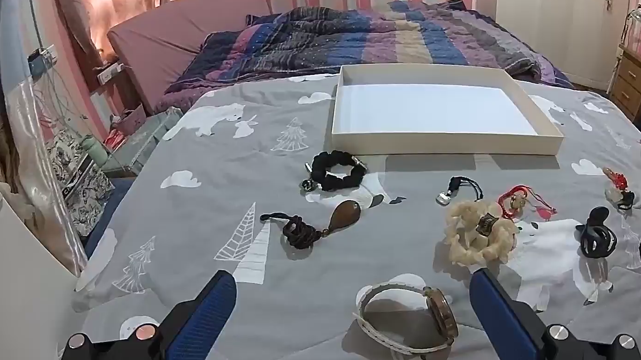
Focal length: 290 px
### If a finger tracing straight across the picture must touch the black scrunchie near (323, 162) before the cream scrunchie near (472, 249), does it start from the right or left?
Left

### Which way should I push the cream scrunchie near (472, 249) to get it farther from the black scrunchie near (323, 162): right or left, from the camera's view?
Right

